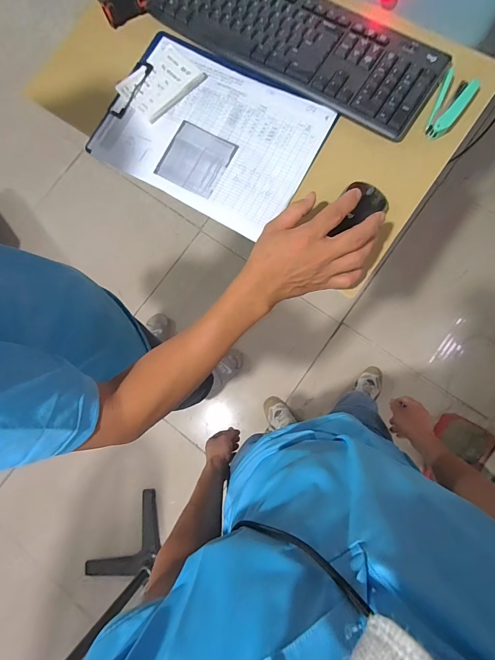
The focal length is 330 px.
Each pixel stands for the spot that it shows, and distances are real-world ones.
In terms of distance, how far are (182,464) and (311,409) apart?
619 mm

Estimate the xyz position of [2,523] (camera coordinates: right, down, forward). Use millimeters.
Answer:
(-1088, 861, 1478)

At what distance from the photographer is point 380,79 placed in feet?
1.475

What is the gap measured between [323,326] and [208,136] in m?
1.081

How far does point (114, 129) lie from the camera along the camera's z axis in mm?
488

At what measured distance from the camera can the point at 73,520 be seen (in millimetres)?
1476

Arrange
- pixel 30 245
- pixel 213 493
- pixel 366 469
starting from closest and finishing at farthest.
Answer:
pixel 366 469, pixel 213 493, pixel 30 245

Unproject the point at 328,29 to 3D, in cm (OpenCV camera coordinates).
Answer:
(11.4, -42.3, 46.8)

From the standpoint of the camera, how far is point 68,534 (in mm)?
1465

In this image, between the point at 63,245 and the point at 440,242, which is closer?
the point at 440,242

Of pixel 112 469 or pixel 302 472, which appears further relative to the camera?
pixel 112 469

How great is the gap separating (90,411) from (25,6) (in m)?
2.523

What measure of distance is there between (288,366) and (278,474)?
1.044m

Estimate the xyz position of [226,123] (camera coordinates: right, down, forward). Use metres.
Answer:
(-0.030, -0.296, 0.477)

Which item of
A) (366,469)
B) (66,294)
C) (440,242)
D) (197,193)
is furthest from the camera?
(440,242)

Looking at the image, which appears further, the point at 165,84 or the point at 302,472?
the point at 165,84

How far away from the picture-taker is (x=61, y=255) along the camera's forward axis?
162.7 centimetres

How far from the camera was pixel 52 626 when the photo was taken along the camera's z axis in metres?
1.353

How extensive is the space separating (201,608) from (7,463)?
0.212m

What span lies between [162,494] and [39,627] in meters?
0.682

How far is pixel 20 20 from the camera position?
179.5 cm

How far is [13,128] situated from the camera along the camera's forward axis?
6.560ft

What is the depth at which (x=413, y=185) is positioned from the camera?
451 mm
